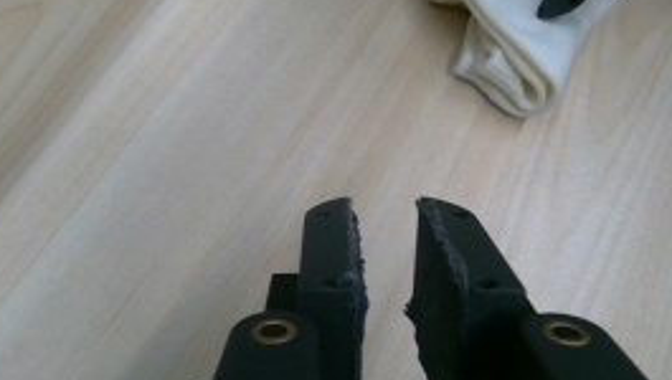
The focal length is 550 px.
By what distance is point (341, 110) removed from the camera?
0.17 metres

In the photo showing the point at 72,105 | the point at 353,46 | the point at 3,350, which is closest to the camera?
the point at 3,350

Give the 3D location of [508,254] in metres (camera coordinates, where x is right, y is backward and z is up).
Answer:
(0.049, -0.158, -0.019)

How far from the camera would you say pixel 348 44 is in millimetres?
176

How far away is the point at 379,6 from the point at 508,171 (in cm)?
6.9

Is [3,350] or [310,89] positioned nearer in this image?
[3,350]

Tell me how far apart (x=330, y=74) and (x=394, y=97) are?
0.068 feet

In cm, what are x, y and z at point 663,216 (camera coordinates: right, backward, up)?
(10.2, -17.0, -0.8)

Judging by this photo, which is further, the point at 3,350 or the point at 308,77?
the point at 308,77

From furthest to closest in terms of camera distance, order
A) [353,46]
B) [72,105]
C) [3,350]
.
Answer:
[353,46] → [72,105] → [3,350]

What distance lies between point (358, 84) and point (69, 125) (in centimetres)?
8.4

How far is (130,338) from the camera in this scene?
134 mm

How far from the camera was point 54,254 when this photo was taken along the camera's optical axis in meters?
0.14

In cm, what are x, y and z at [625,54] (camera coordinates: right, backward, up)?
(10.1, -19.3, 4.7)

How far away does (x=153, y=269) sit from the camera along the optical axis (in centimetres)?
14.1

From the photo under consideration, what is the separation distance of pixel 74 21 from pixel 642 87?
0.18m

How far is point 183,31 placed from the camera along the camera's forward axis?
0.553 ft

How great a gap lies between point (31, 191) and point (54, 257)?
0.02m

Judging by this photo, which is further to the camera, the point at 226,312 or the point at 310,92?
the point at 310,92

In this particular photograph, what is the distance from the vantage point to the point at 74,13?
0.17 meters

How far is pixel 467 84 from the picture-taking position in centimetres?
17.8

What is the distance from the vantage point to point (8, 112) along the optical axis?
0.15 meters

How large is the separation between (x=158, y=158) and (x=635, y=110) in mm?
154
